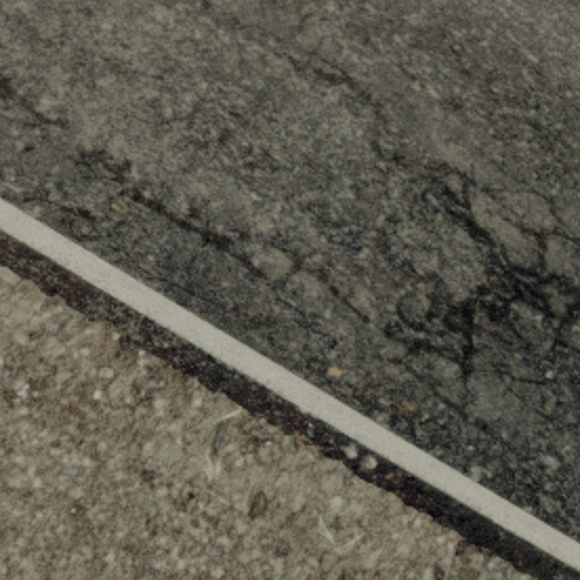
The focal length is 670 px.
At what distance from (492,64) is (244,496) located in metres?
4.38

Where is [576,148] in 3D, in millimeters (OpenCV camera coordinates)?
(2827, -1381, 6127)

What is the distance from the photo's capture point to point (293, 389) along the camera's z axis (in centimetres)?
507

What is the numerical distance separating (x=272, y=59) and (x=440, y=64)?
5.33 feet

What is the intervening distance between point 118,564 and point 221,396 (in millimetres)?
1088

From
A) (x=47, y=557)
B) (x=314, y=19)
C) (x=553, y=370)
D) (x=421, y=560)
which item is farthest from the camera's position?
(x=314, y=19)

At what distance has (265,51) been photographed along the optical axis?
5.70m

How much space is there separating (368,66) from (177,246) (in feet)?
7.71

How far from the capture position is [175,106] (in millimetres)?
5420

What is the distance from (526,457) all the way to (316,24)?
13.4ft

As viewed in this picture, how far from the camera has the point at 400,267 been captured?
5.42m

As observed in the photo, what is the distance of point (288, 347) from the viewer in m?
5.13

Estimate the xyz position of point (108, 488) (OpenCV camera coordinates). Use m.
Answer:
(-1.05, 1.17, 4.84)

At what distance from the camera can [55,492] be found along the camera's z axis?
4.79 meters

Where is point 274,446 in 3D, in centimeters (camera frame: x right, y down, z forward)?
(-5, 103, 506)

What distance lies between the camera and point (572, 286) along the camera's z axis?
18.6ft

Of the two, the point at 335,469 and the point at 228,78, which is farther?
the point at 228,78

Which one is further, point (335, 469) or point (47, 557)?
point (335, 469)

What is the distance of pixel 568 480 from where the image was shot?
17.2ft

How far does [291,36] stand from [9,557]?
4.16 meters

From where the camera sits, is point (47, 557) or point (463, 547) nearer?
point (47, 557)

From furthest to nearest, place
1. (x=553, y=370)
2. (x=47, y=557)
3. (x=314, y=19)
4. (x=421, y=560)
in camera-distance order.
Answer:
1. (x=314, y=19)
2. (x=553, y=370)
3. (x=421, y=560)
4. (x=47, y=557)

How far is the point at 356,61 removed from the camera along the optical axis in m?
5.86
